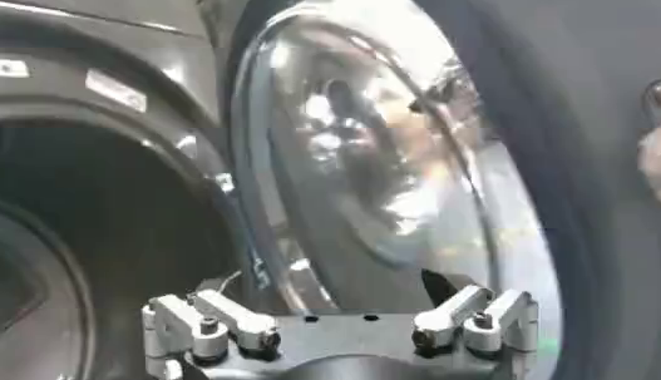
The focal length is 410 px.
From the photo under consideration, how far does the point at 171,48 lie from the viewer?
22.65 inches

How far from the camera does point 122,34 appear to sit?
50.2 cm

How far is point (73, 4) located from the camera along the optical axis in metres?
0.450

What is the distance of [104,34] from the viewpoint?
47.5 centimetres

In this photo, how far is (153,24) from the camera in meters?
0.562

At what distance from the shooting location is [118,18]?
506 mm

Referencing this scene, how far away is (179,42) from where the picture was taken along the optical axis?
1.962 feet

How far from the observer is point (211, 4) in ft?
2.474
